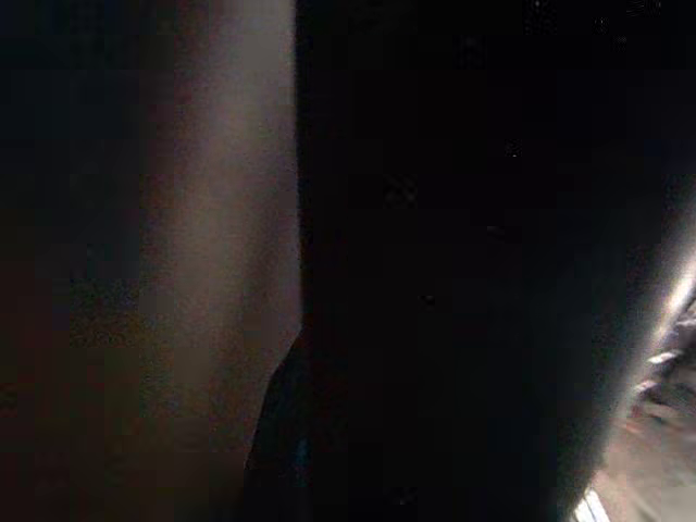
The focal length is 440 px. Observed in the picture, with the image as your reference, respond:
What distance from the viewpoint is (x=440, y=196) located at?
52 mm

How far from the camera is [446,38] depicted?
4.7 centimetres

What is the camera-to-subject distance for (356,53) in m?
0.049

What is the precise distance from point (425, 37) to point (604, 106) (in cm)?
2.0

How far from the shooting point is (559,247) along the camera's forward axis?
52 millimetres

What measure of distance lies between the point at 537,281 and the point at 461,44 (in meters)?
0.029

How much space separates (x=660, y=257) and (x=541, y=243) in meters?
0.013

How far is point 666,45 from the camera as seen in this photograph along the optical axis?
0.144ft

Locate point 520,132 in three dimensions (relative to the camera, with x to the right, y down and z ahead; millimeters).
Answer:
(19, -13, 48)

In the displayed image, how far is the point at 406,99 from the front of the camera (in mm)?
49

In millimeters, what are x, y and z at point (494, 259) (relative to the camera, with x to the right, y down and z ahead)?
(18, 1, 53)

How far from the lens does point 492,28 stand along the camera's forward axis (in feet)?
0.151

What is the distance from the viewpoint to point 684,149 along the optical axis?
46mm

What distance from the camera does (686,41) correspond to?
44 millimetres

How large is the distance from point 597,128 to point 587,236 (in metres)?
0.012

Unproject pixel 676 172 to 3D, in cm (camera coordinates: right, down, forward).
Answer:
(3.6, -0.9, 4.7)
